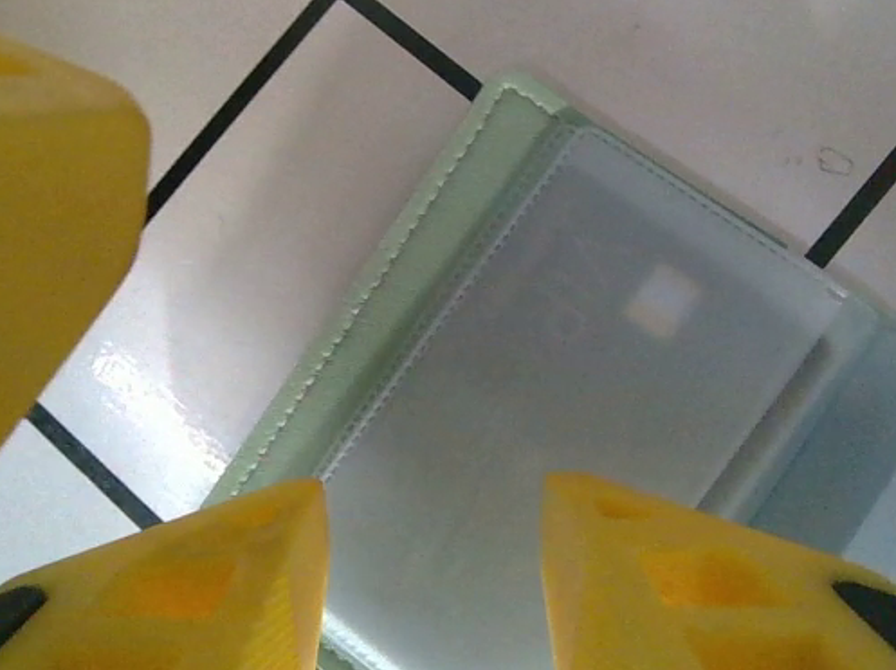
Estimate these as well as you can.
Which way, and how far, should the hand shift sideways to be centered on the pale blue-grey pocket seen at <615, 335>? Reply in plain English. Laterally, the pale blue-grey pocket seen at <615, 335> lies away from the gripper tips by 3.1 centimetres to the right.
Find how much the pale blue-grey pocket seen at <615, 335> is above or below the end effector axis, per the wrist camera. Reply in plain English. In tool coordinates, the vertical delta from the gripper's pointing axis to the pale blue-grey pocket seen at <615, 335> is 0.8 centimetres up.
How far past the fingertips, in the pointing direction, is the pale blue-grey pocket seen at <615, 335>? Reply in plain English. Along the gripper's pointing direction, the pale blue-grey pocket seen at <615, 335> lies ahead of the fingertips by 3.1 centimetres.
